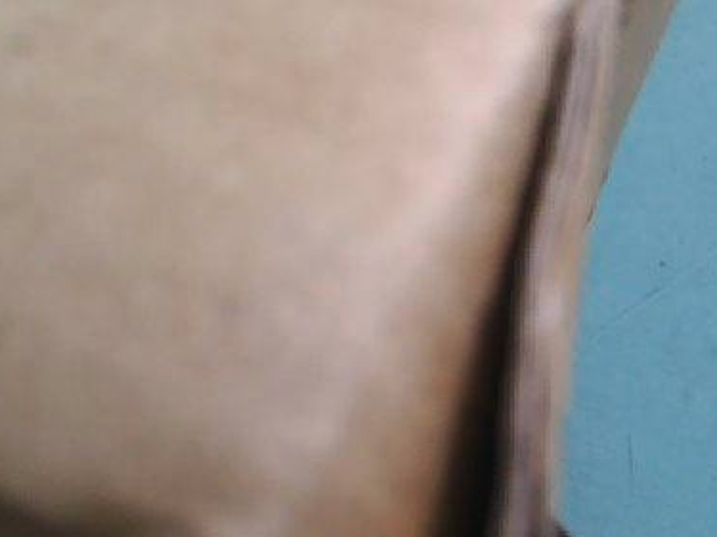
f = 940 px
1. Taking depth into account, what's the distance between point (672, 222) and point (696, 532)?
I'd say 0.085 meters.
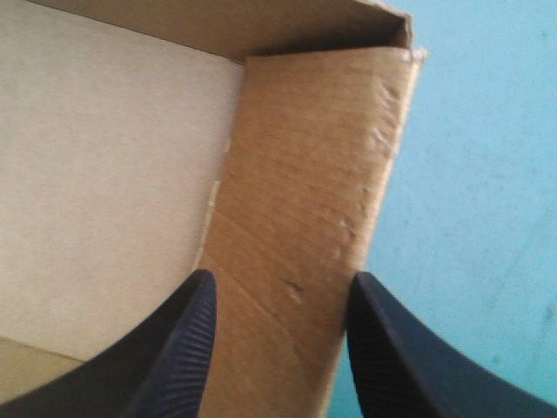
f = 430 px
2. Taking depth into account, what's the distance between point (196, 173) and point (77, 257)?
I'd say 0.077 meters.
